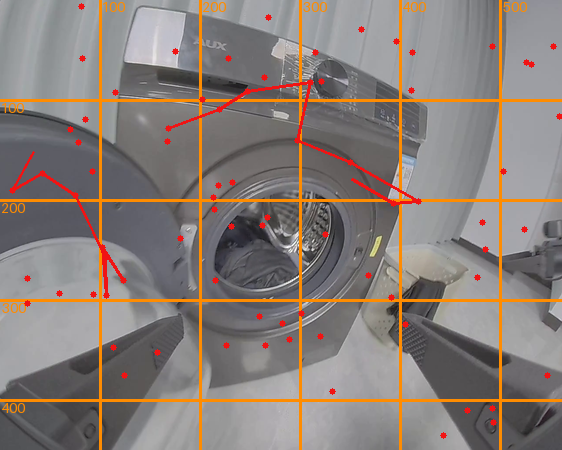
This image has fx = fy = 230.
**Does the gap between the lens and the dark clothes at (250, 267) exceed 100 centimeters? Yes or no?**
No

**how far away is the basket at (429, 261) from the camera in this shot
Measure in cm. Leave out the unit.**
99

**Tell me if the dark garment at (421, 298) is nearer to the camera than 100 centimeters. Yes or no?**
Yes

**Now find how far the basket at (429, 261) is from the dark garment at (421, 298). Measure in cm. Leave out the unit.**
43

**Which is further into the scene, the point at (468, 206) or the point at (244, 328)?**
point at (468, 206)

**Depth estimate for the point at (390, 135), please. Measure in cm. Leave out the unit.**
41

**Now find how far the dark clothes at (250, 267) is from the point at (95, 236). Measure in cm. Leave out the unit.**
45

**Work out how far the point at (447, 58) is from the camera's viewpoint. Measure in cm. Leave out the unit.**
102

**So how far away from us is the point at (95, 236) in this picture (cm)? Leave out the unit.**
16

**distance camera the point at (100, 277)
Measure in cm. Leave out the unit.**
16

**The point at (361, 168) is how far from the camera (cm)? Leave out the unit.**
42

